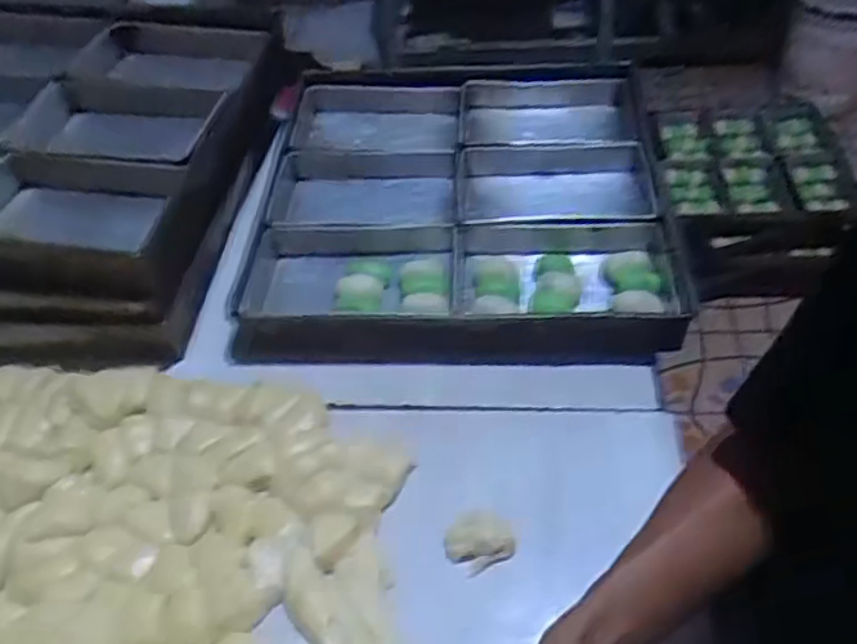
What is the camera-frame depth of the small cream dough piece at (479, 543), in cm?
58.2
